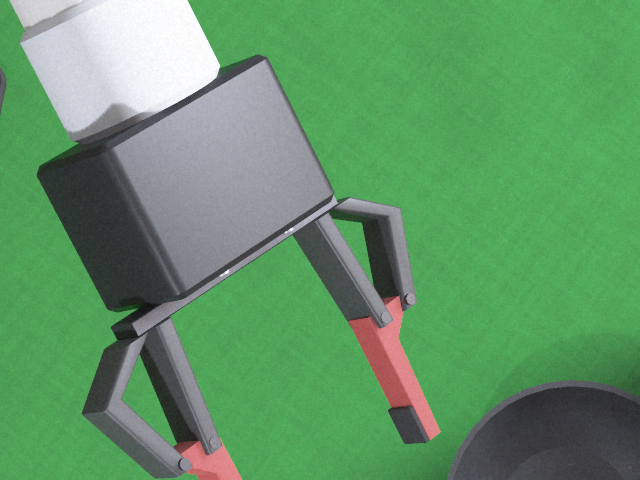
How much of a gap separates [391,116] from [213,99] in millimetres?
300

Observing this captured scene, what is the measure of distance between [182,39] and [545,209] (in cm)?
33.8

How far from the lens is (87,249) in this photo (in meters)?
0.70

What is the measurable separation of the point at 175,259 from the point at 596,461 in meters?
0.35

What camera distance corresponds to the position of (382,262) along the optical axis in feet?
2.49

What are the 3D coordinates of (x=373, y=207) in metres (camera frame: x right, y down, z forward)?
(0.021, -0.013, 0.750)

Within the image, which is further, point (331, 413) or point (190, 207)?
point (331, 413)

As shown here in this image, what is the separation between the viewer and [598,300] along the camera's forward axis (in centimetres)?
96.4

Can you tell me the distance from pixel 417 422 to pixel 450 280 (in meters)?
0.22

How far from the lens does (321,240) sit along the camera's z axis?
0.74 metres

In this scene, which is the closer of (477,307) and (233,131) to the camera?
(233,131)

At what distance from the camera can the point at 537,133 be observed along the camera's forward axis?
97.9 centimetres

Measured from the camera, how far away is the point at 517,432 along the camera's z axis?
0.94 m

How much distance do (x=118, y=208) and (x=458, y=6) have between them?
367 mm

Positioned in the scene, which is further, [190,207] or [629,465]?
[629,465]

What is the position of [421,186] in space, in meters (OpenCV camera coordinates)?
(0.052, -0.027, 0.974)

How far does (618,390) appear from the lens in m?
0.92

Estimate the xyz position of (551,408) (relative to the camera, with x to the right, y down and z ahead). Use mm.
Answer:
(113, 82, 933)

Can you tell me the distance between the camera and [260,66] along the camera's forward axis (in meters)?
0.70

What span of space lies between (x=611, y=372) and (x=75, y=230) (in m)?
0.36

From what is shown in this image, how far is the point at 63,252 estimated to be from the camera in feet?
3.17
